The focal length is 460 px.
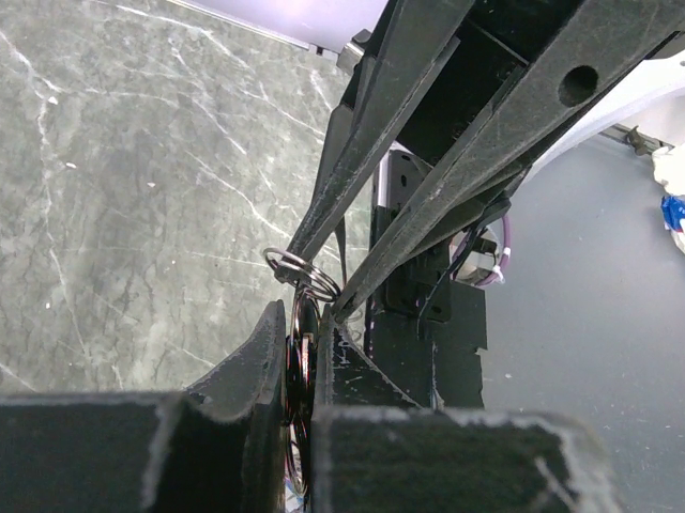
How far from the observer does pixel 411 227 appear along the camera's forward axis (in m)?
0.119

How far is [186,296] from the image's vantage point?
37.3 centimetres

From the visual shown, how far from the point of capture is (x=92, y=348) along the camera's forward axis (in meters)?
0.329

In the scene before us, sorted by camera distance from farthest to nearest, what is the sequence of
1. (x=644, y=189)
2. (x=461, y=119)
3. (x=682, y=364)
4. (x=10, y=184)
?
(x=644, y=189), (x=682, y=364), (x=10, y=184), (x=461, y=119)

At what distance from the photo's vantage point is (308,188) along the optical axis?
0.473 metres

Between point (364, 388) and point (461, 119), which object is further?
point (461, 119)

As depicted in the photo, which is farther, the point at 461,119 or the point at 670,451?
the point at 670,451

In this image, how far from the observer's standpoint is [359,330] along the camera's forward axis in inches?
16.36

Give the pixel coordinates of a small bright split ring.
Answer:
(302, 274)

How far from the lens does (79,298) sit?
0.342 metres

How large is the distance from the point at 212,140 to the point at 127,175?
9.1cm

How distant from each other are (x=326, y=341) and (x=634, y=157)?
79.9 cm

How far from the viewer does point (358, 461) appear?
0.031m

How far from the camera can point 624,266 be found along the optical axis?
0.596 meters

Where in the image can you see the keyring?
(299, 358)

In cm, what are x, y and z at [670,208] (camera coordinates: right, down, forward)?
(47.5, -6.9, 67.8)

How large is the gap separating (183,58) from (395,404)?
51.7 cm

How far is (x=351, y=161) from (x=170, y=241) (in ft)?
1.028

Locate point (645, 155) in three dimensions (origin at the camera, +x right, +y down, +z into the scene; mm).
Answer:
(488, -163, 752)
